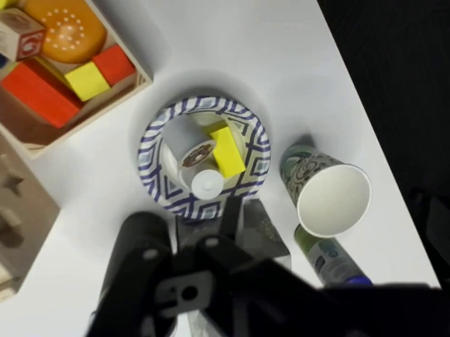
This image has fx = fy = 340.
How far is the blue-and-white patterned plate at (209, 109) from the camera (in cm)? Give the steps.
Real span ≈ 14.8 cm
Opposite edges: (147, 189), (258, 119)
Apparent span = sqrt((258 - 147)^2 + (189 - 119)^2) = 131 px
Depth = focal length * real span / apparent span = 340 * 14.8 / 131 = 38.4 cm
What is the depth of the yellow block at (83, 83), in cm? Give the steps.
Real span ≈ 3.1 cm
Opposite edges: (73, 90), (101, 73)
Apparent span = sqrt((101 - 73)^2 + (90 - 73)^2) = 33 px
Depth = focal length * real span / apparent span = 340 * 3.1 / 33 = 31.9 cm
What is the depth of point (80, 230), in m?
0.415
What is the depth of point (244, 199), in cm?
42.8
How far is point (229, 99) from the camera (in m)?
0.376
